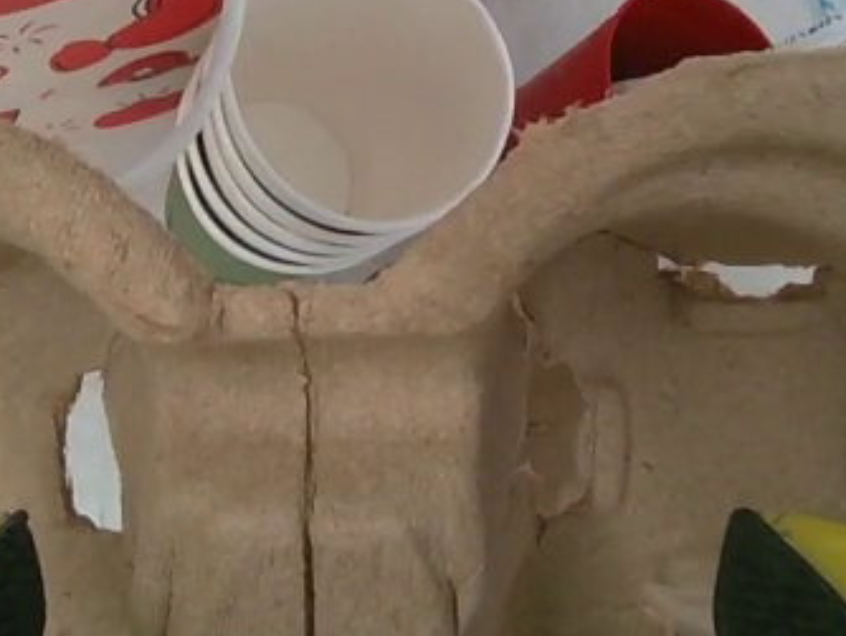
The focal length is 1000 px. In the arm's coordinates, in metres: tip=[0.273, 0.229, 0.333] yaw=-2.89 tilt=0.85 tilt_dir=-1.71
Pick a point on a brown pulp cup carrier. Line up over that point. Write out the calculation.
Brown pulp cup carrier: pixel (429, 495)
Going straight down, the gripper lands at: (378, 568)
Offset right in the picture ≈ 0.000 m
Offset up in the picture ≈ 0.006 m
Picture right, in the arm's axes = (cos(yaw), sin(yaw)) = (cos(-2.89), sin(-2.89)) = (-0.969, -0.249)
Picture up, in the arm's axes = (-sin(yaw), cos(yaw)) = (0.249, -0.969)
Move = offset right × picture right + offset up × picture up = 0.000 × (-0.969, -0.249) + 0.006 × (0.249, -0.969) = (0.001, -0.006) m
Goal = tip + move = (0.273, 0.229) + (0.001, -0.006) = (0.274, 0.223) m
Length of the move = √(0.001² + (-0.006)²) = 0.006 m
Lined up to begin with (within 0.02 m)? 0.006 < 0.02, so yes
